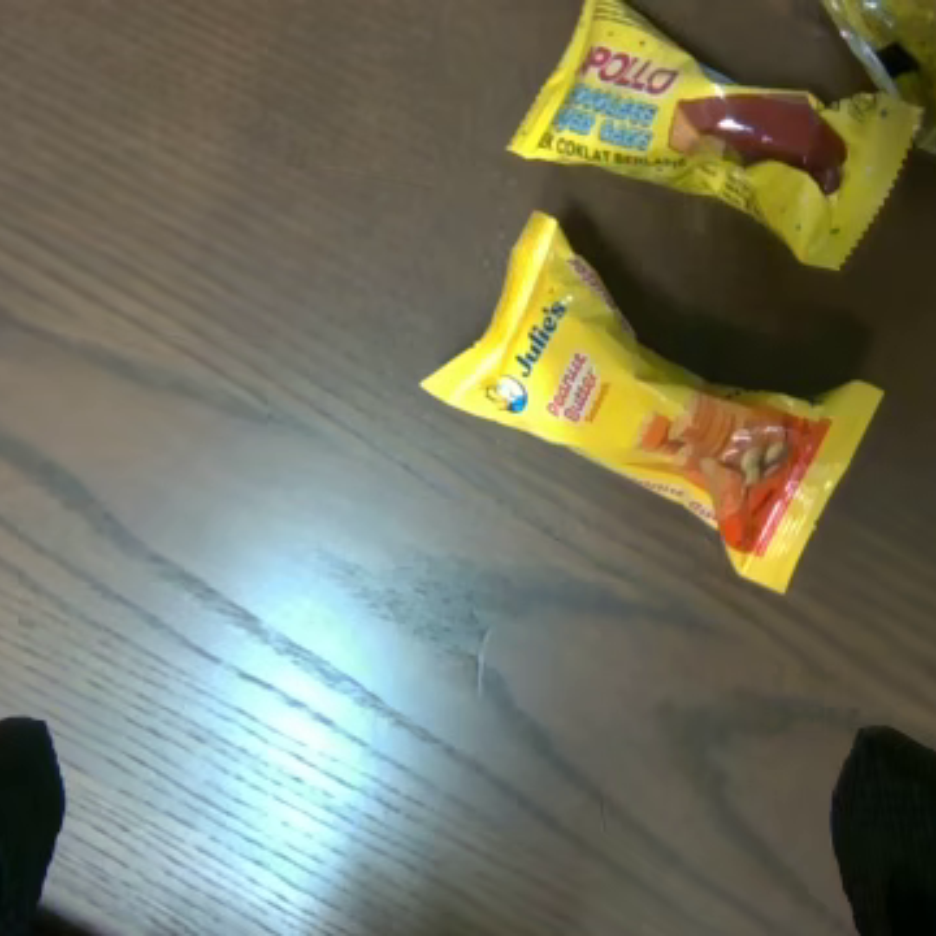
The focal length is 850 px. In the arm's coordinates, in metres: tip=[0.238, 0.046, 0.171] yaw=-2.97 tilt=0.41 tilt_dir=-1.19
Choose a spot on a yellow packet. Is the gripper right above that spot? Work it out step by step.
Yellow packet: pixel (737, 453)
Spot straight below the gripper: (487, 544)
Gap right in the image ≈ 0.069 m
Gap up in the image ≈ 0.032 m
Image right, in the arm's axes = (cos(yaw), sin(yaw)) = (cos(-2.97), sin(-2.97)) = (-0.985, -0.171)
Image up, in the arm's axes = (-sin(yaw), cos(yaw)) = (0.171, -0.985)
Move = gap right × image right + gap up × image up = 0.069 × (-0.985, -0.171) + 0.032 × (0.171, -0.985) = (-0.062, -0.043) m
New position = tip + move = (0.238, 0.046) + (-0.062, -0.043) = (0.176, 0.003) m
Length of the move = √((-0.062)² + (-0.043)²) = 0.075 m
Lined up (within 0.02 m)? 0.075 ≥ 0.02, so no
